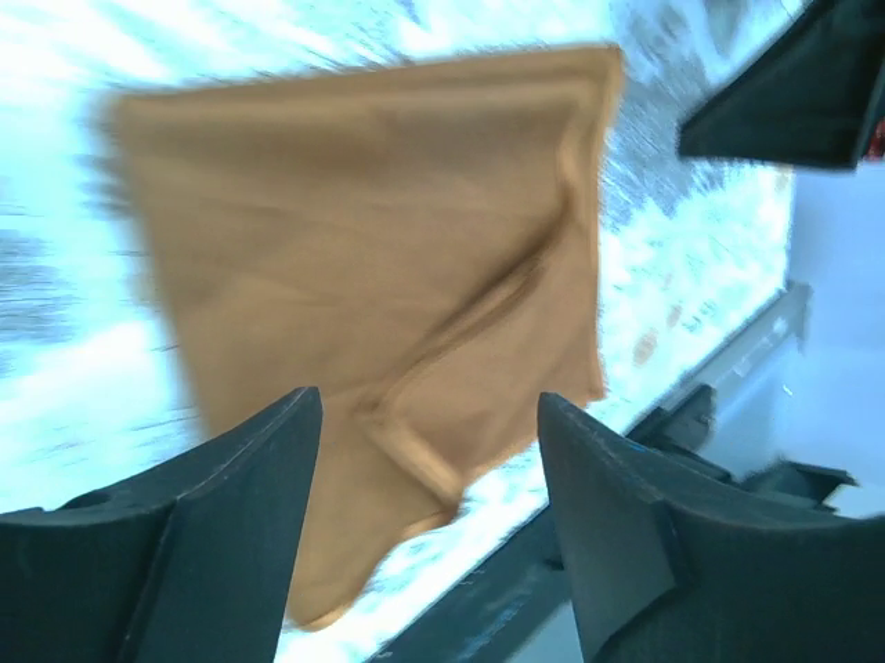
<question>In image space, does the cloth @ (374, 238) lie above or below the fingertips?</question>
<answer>above</answer>
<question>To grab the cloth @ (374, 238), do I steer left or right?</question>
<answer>left</answer>
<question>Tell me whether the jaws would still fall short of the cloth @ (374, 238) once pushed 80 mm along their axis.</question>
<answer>yes</answer>
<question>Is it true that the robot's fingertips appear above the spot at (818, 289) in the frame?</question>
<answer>no</answer>
